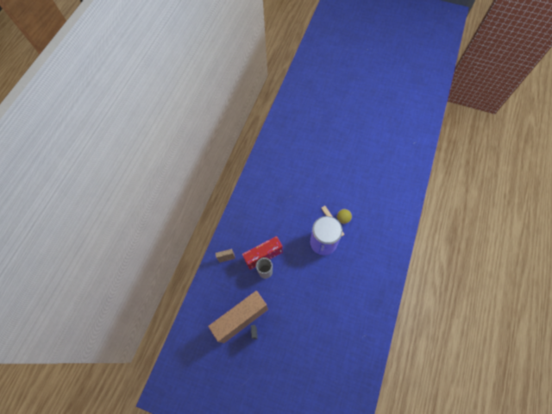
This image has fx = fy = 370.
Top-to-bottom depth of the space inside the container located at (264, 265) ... 6.5 centimeters
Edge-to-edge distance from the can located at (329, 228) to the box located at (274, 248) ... 7.9 centimeters
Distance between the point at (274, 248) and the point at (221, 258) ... 14.4 centimeters
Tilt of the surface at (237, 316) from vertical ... 90°
